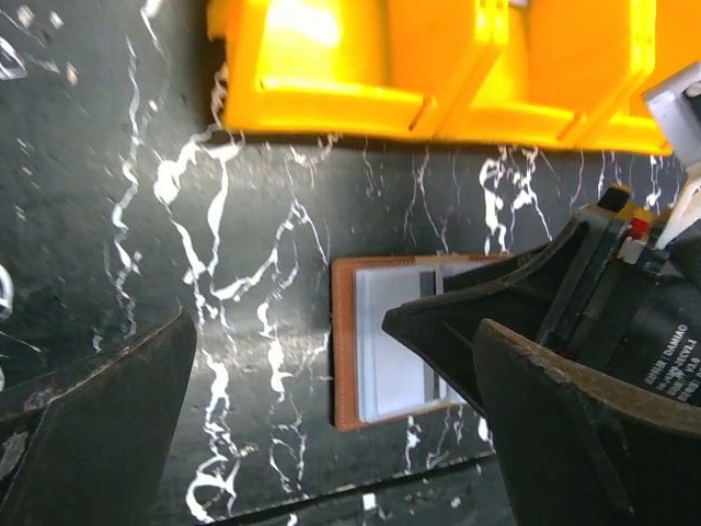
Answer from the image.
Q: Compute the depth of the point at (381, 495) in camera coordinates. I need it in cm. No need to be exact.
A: About 31cm
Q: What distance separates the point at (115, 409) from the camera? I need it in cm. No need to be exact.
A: About 10cm
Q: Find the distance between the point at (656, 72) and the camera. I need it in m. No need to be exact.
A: About 0.38m
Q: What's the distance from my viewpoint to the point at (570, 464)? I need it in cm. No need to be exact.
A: About 9cm
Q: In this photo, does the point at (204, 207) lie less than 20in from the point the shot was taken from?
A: Yes
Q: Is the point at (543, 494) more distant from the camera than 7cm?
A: Yes
